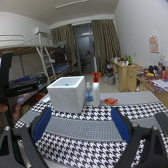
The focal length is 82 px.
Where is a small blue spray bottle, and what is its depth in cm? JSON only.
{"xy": [89, 93], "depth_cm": 51.2}
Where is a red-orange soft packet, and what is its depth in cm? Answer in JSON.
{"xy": [111, 101], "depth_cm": 46.0}
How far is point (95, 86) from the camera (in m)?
0.426
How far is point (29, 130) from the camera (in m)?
0.065
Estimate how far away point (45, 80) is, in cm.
20.8
